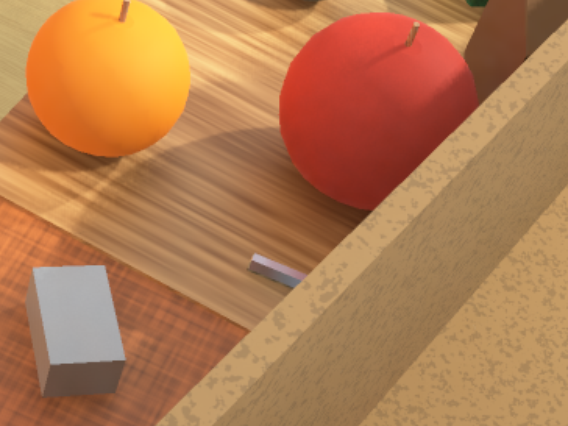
Operator: Please give distance of the surface at x=330, y=294 from the surface at x=454, y=17.
Robot: 0.377 m
Operator: Depth check: which is nearer the camera, the surface at x=330, y=294 or the surface at x=323, y=155?
Robot: The surface at x=330, y=294
Operator: Estimate the distance from the camera to the surface at x=470, y=52.
Robot: 0.655 m
Operator: From the camera, how far is the surface at x=389, y=124?
Robot: 0.536 m
